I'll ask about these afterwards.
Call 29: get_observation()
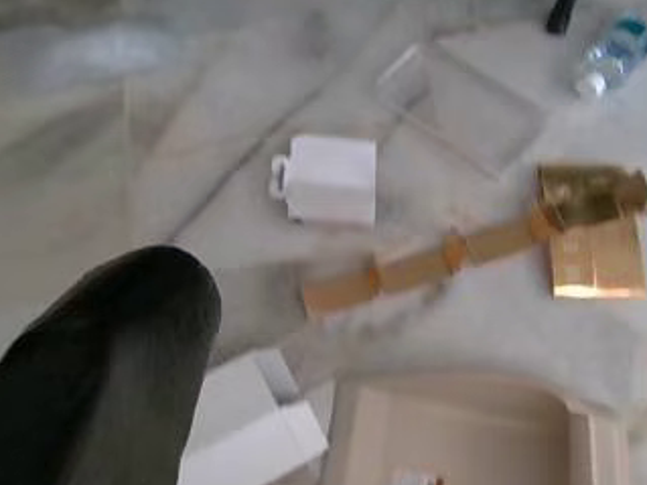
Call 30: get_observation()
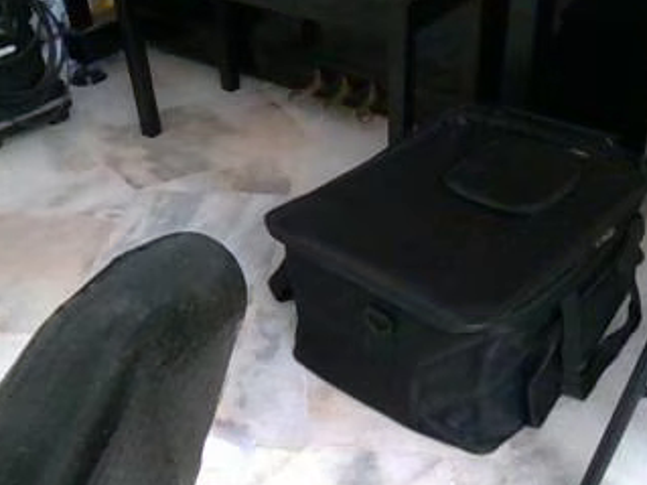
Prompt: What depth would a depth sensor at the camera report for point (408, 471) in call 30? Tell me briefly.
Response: Approximately 100.1 centimeters.

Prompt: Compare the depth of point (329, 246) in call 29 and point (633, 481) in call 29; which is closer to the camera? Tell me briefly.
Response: It looks like point (633, 481) in call 29 is nearer.

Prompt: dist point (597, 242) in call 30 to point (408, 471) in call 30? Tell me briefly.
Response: The distance is about 36.9 centimeters.

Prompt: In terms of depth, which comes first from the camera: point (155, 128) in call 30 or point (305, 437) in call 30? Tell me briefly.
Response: Point (305, 437) in call 30, by the look of it.

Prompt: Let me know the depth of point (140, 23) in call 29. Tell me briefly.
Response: Maybe 90.4 centimeters.

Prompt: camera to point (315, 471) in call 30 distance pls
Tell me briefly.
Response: Maybe 101.0 centimeters.

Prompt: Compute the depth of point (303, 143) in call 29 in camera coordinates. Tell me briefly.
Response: Maybe 80.3 centimeters.

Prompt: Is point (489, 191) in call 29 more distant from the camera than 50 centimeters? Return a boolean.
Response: true

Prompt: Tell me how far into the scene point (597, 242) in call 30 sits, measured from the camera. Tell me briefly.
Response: I'd estimate 98.9 centimeters.

